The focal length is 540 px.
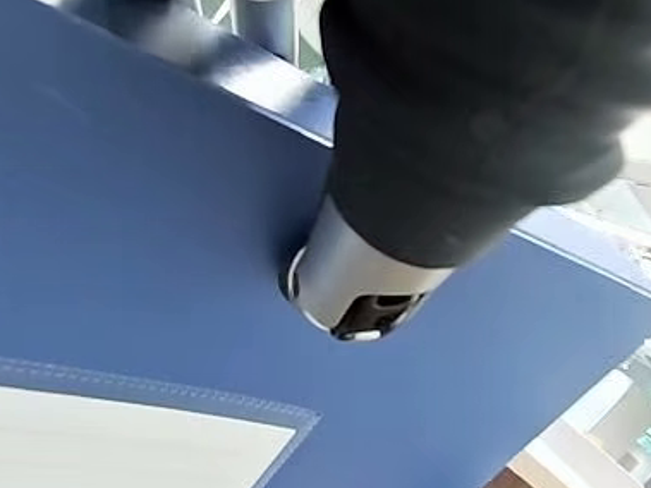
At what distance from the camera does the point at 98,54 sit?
8.4 cm

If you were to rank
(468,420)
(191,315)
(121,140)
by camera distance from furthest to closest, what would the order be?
(468,420), (191,315), (121,140)

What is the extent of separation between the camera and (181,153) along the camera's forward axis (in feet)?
0.322

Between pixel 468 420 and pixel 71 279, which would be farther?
pixel 468 420

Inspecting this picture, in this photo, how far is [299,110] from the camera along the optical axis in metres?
0.106

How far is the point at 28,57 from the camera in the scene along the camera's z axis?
8.2 cm

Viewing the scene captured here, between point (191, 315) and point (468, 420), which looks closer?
point (191, 315)

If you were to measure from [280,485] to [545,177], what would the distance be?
5.70 inches

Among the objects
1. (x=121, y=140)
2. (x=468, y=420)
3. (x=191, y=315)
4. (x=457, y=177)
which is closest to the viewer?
(x=457, y=177)

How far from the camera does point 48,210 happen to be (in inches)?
3.97

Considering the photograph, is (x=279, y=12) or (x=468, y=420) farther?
(x=468, y=420)

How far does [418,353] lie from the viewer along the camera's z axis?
0.494 ft

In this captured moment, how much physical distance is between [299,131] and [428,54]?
43mm

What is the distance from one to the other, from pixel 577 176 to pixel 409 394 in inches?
4.27

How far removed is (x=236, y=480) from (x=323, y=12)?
143mm

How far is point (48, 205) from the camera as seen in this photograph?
10.0cm

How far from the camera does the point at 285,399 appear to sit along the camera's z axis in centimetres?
15.0

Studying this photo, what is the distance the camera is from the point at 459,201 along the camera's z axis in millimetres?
74

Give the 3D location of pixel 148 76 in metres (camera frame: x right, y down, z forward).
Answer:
(-0.030, -0.028, 0.088)

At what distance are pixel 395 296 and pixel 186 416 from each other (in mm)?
80

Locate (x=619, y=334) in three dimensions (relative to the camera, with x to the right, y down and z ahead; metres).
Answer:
(0.089, 0.027, 0.168)

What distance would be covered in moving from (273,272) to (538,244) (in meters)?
0.067

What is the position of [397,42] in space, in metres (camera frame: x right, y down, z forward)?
(0.008, -0.024, 0.063)
